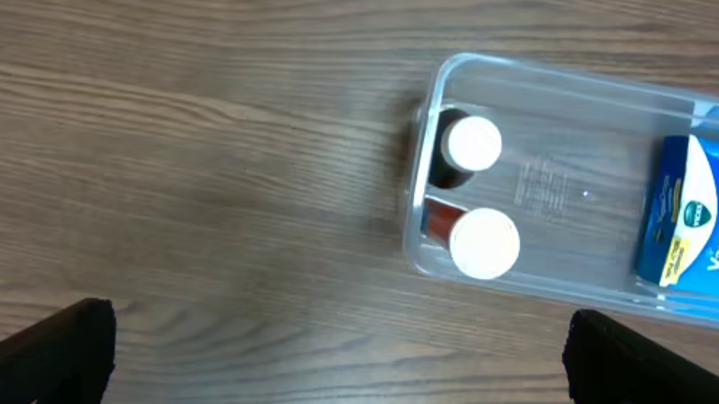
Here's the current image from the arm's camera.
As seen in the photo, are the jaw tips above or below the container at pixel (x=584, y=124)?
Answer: below
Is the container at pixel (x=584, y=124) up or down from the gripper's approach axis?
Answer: down
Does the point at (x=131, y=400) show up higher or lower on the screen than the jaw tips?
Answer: lower
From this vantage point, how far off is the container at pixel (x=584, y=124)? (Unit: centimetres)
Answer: 37.6
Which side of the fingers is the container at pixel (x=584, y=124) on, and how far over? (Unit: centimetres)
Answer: right by 19.6
